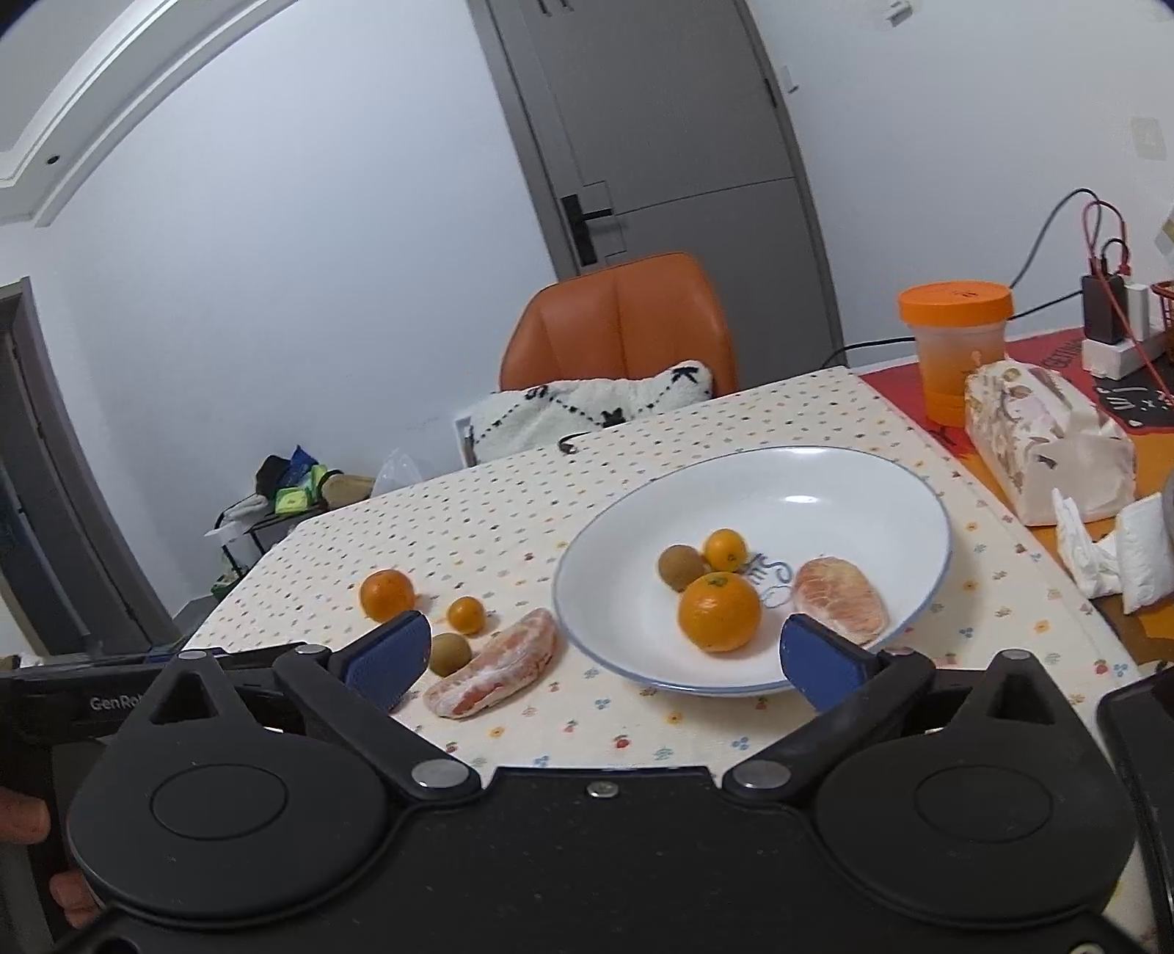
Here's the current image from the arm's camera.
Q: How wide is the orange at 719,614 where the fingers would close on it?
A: 0.037 m.
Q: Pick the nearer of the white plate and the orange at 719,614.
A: The orange.
